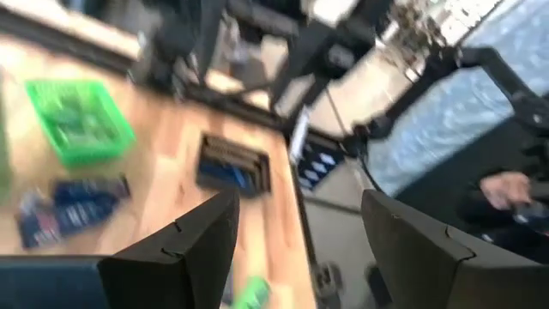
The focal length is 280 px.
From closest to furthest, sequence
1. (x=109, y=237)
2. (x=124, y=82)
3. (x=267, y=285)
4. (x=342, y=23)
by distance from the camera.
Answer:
(x=342, y=23)
(x=109, y=237)
(x=267, y=285)
(x=124, y=82)

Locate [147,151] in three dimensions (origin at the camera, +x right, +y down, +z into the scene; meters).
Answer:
(-0.246, -0.011, 0.532)

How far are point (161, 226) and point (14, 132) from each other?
0.875ft

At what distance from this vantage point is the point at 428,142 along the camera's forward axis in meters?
2.062

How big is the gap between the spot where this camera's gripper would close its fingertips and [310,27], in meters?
0.151

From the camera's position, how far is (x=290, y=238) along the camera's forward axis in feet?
1.872

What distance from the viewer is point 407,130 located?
2284mm

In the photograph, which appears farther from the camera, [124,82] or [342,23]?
[124,82]

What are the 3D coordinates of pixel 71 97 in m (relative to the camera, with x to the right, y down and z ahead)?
(-0.306, -0.089, 0.412)

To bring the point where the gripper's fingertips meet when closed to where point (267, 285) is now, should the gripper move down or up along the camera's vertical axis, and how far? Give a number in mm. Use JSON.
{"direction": "down", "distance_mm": 188}

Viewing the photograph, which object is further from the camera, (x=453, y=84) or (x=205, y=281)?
(x=453, y=84)

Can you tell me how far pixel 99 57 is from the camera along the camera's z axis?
24.02 inches

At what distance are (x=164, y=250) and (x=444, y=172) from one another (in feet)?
7.183

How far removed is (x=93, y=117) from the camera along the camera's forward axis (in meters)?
0.488

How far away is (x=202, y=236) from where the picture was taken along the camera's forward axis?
6.7cm

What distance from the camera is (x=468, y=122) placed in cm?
178.6

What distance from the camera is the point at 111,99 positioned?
0.498 m

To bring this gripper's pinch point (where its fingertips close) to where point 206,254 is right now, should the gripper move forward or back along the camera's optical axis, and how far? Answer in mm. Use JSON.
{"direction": "back", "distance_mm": 41}

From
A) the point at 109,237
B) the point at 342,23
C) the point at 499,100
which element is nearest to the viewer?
the point at 342,23

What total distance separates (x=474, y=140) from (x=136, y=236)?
1.994m

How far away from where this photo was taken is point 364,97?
4.192 metres

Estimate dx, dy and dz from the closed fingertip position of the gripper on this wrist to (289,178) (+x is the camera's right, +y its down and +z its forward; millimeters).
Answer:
(23, 34, 590)

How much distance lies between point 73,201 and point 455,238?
18.41 inches

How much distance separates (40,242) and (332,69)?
0.407 metres

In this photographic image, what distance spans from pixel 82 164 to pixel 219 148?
0.795 ft

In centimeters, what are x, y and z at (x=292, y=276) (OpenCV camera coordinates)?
(3.1, 22.1, 51.1)

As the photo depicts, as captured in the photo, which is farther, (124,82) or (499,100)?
(499,100)
